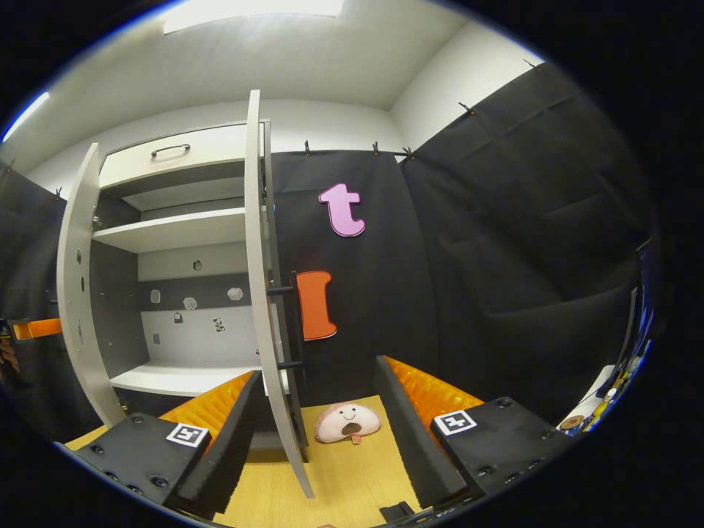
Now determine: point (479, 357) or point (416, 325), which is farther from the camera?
Point (416, 325) is further away.
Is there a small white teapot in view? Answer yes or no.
No.
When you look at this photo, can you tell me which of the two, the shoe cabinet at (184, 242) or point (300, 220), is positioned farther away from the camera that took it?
Probably point (300, 220).
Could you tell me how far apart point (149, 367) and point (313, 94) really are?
approx 220.5 centimeters
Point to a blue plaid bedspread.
I don't see the blue plaid bedspread anywhere in the frame.
